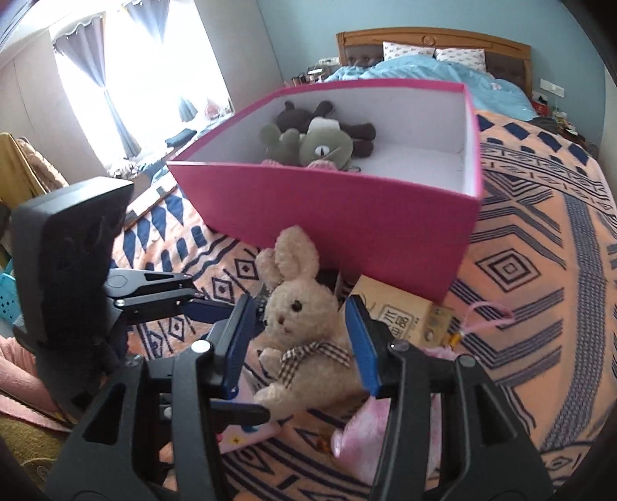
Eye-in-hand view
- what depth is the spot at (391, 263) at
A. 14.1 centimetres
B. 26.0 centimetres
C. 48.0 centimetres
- A. 14.1 centimetres
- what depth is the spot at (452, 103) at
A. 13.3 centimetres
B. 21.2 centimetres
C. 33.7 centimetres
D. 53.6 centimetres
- B. 21.2 centimetres
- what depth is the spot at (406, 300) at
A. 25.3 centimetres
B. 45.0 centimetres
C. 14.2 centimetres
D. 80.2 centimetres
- C. 14.2 centimetres
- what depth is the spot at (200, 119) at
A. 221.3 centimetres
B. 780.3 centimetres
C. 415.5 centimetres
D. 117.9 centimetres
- A. 221.3 centimetres
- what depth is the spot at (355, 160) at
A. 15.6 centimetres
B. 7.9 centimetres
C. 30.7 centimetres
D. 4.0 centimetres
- C. 30.7 centimetres
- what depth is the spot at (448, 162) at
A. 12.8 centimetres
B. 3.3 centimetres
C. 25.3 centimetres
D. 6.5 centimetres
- C. 25.3 centimetres
